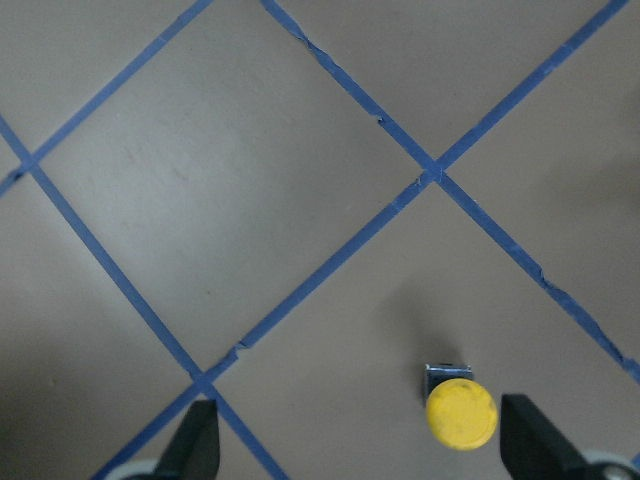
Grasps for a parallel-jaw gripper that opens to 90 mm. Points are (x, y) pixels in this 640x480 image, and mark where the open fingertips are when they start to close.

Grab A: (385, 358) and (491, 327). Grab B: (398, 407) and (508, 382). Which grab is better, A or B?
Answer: B

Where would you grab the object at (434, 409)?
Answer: [[411, 423], [499, 381]]

